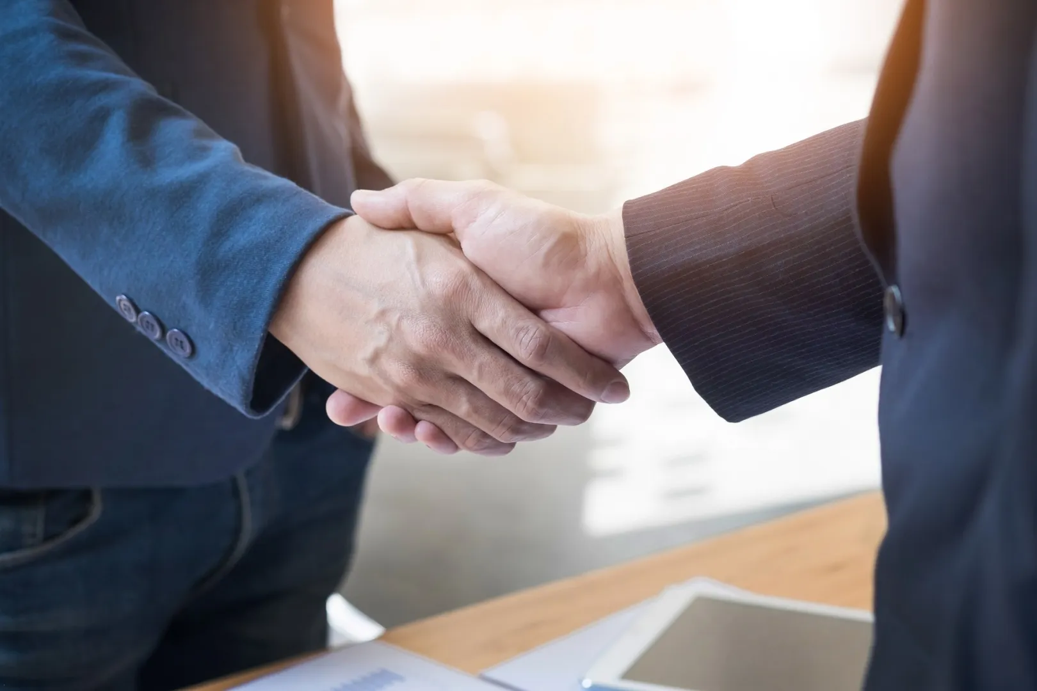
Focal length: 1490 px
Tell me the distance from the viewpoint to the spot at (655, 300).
From where the picture was taken, the spot at (655, 300) is about 740 millimeters away.

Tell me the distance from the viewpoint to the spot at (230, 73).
From where the picture was taken, the spot at (230, 73) is about 847 millimeters away.

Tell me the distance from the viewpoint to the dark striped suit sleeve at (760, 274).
From where the picture was taken, the dark striped suit sleeve at (760, 274) is about 724 millimeters away.

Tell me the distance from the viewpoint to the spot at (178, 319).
From where the picture was taken, the spot at (178, 319) is about 734 millimeters away.

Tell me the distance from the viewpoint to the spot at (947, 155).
From where the picture was taken, the spot at (947, 155) is about 523 millimeters away.

